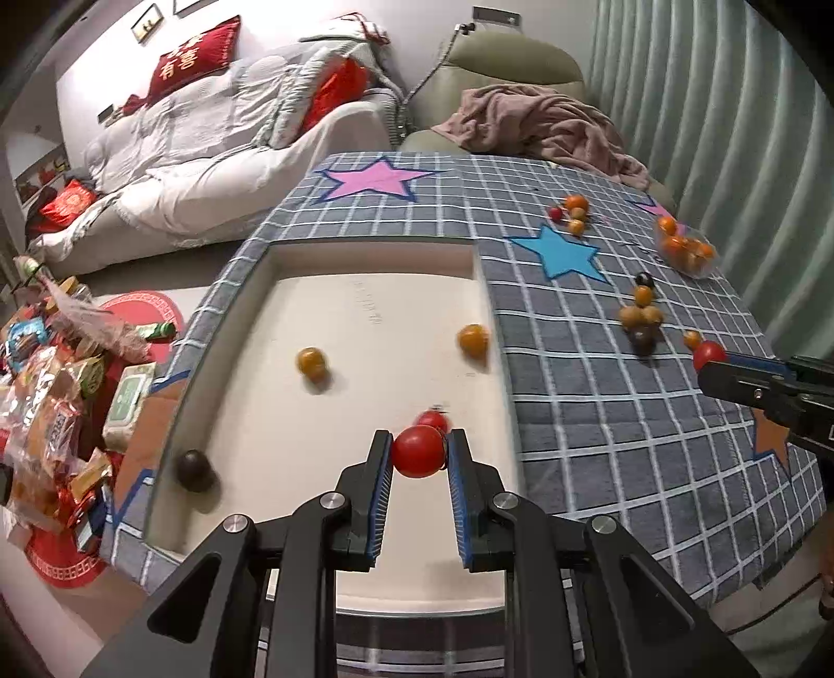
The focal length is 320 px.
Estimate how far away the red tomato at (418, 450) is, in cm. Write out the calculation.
Actual size: about 2.0 cm
Endpoints: (418, 424), (418, 478)
Apparent size = 478 - 424 = 54 px
Depth = focal length * actual size / apparent size = 320 * 2.0 / 54 = 11.9 cm
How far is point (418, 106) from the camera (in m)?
1.17
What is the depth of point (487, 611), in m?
0.10
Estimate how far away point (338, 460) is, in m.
0.18
